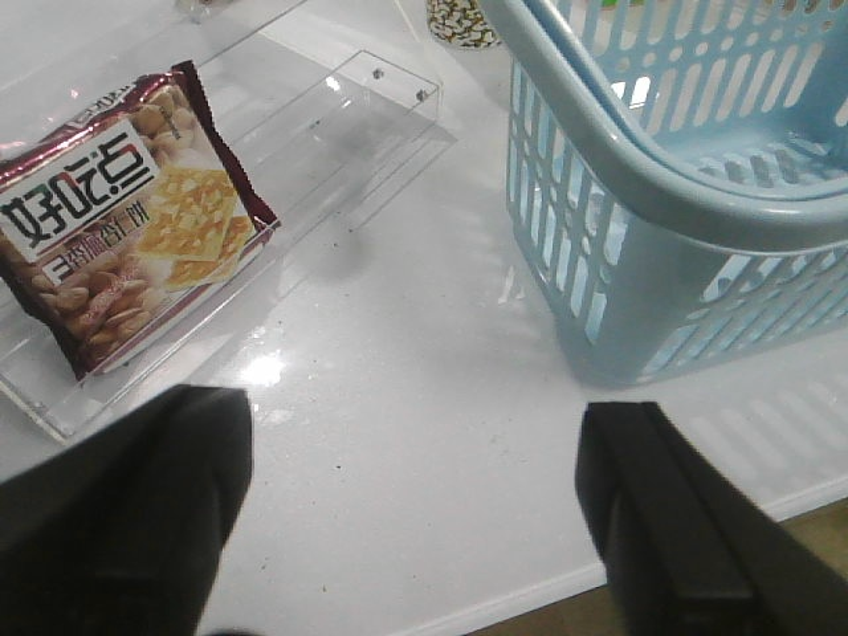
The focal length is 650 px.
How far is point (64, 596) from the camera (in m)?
0.070
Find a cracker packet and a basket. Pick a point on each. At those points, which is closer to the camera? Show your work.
Cracker packet: at (130, 211), depth ≈ 34.1 cm
Basket: at (679, 168), depth ≈ 22.3 cm
Compare the depths: 22.3 < 34.1
Closer to the camera: basket
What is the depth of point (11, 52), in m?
0.566
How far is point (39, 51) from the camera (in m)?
0.566
